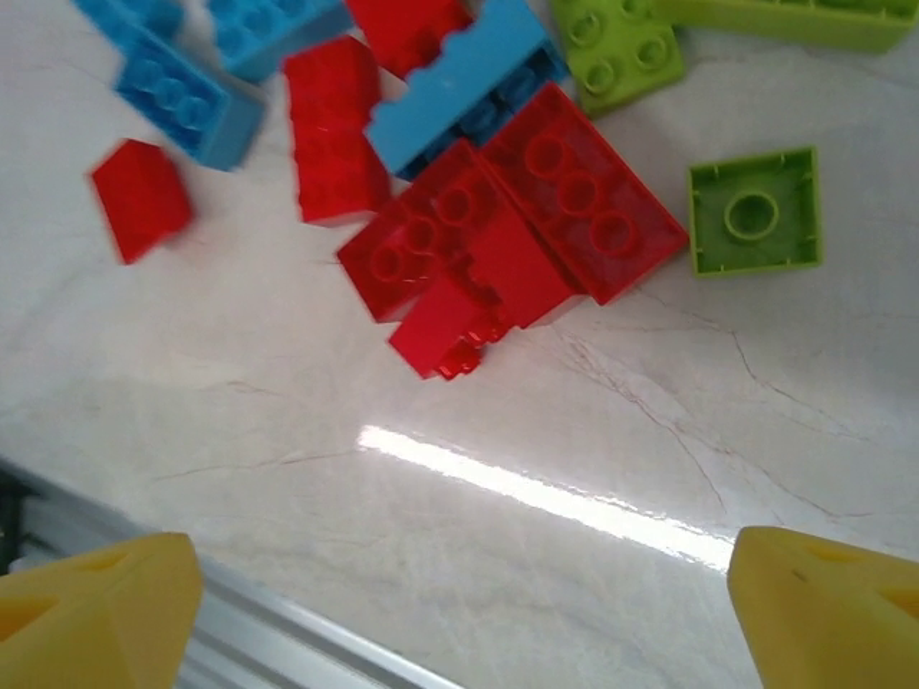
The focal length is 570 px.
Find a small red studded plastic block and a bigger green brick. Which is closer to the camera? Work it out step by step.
Small red studded plastic block: pixel (138, 185), depth ≈ 24.8 cm
Bigger green brick: pixel (856, 25), depth ≈ 14.3 cm
Compare the depths: 14.3 < 24.8
Answer: bigger green brick
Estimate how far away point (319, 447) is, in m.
0.25
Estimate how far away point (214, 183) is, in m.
0.26
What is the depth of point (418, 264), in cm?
19.6
